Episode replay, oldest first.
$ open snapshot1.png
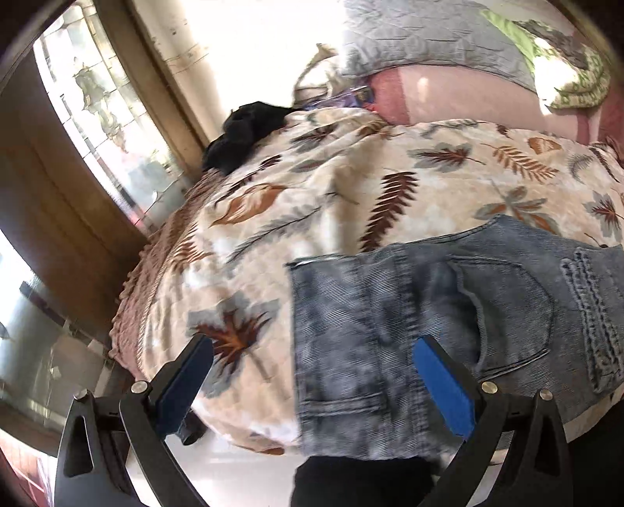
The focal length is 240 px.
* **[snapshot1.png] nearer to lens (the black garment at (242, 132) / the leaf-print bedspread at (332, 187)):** The leaf-print bedspread.
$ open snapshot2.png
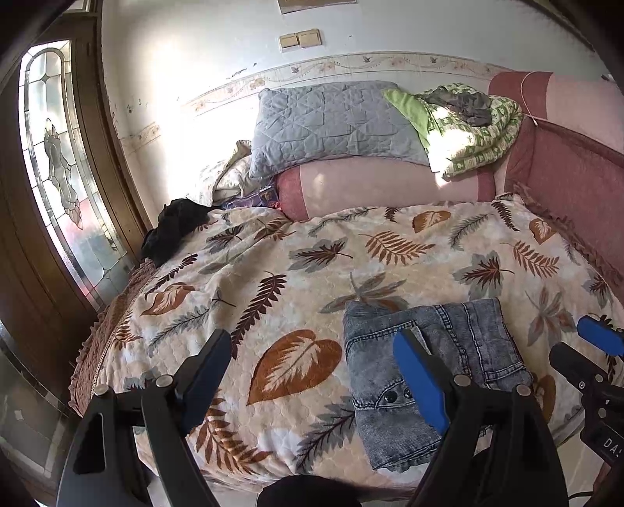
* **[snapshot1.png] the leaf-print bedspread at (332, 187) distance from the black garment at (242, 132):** 47.3 cm.
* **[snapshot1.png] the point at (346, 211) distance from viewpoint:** 32.3 cm.
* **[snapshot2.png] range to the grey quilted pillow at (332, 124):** 66.6 cm.
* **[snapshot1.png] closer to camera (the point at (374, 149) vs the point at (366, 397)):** The point at (366, 397).
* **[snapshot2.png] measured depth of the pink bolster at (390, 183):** 71.6 cm.
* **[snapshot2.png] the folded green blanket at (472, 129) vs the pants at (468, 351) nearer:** The pants.
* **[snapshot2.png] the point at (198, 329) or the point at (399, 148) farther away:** The point at (399, 148).
